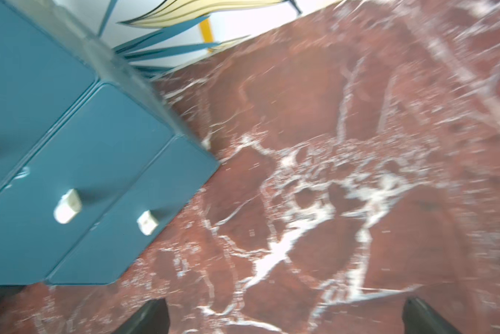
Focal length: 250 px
Are my finger tips less than 8 cm off from the teal drawer at (10, 81)?
A: No
B: Yes

A

